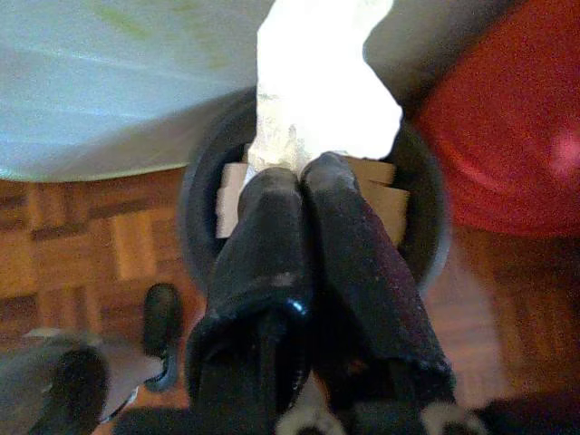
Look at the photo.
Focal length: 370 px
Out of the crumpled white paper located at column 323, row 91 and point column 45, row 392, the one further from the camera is point column 45, row 392.
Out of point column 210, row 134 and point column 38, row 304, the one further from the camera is point column 38, row 304.
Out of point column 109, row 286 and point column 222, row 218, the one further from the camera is point column 109, row 286.
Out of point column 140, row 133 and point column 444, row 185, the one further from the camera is point column 140, row 133.
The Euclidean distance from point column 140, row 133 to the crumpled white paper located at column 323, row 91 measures 44 centimetres.
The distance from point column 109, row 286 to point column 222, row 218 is 38 centimetres.
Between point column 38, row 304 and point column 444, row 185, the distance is 74 centimetres.
